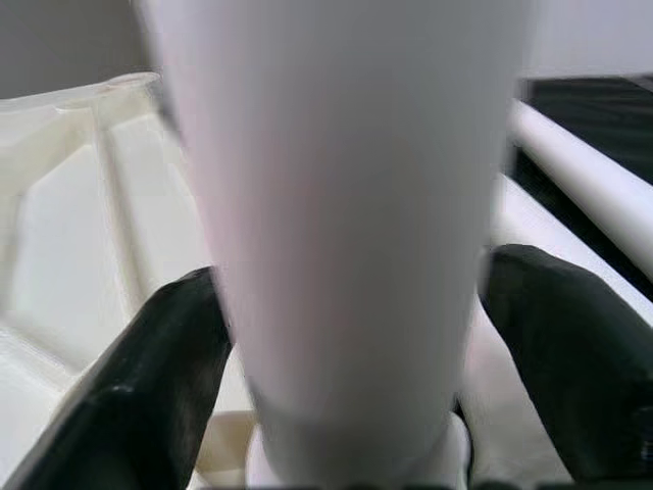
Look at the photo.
The depth at the spot at pixel (131, 343) is 2.4 inches.
The spot at pixel (323, 428) sits 2.5 inches from the camera.
The spot at pixel (453, 475) is more remote from the camera than the spot at pixel (606, 344) by 1.0 inches.
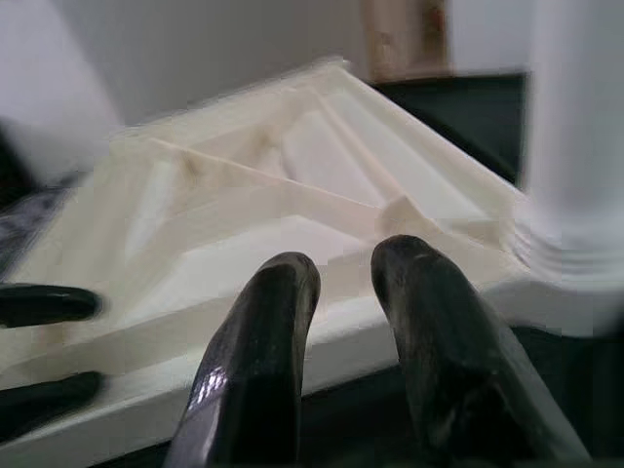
The depth at the spot at pixel (44, 317) is 8.4 inches.
The spot at pixel (239, 347) sits 2.5 inches from the camera.
The spot at pixel (18, 404) is more remote from the camera than the spot at pixel (252, 318) by 4.4 inches.
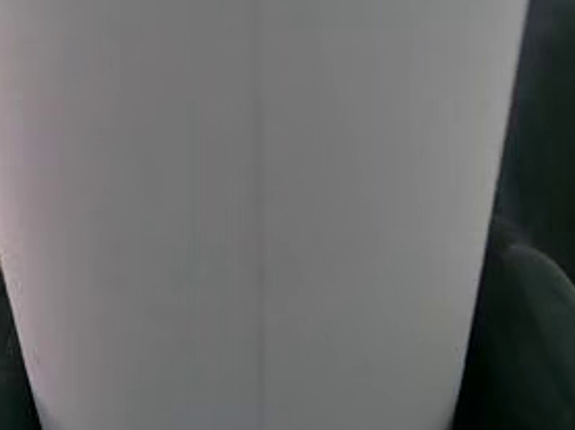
The depth at the spot at pixel (116, 133) is 2.0 inches.
The spot at pixel (429, 387) sits 2.5 inches from the camera.
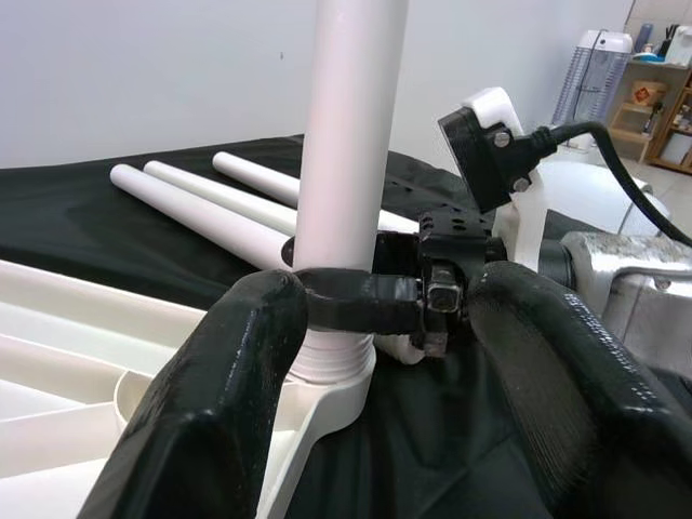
The depth at the spot at pixel (541, 355) is 2.8 inches.
The spot at pixel (25, 453) sits 7.3 inches from the camera.
